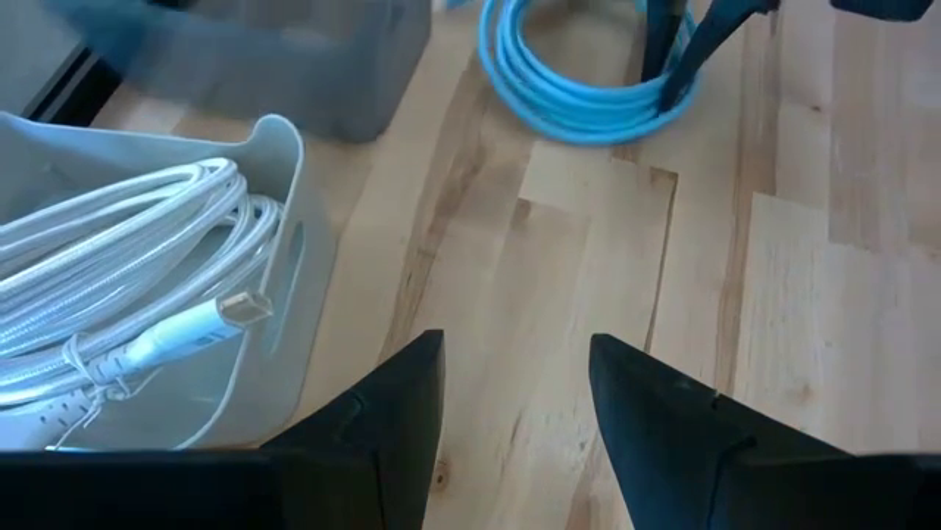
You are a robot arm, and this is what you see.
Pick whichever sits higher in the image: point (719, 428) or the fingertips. the fingertips
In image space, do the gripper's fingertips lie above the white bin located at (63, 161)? no
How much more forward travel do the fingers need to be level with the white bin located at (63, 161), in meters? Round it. ~0.16 meters
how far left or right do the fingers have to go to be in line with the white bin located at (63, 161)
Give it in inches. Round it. left by 9 inches
